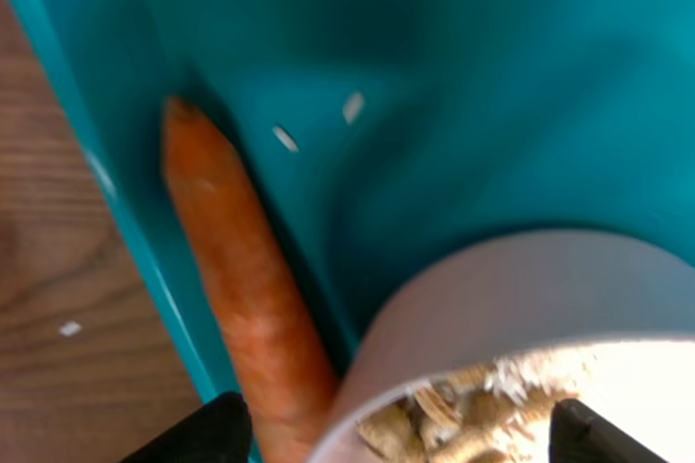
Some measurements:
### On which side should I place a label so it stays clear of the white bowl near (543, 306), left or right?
left

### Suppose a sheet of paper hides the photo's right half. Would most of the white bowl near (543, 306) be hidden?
yes

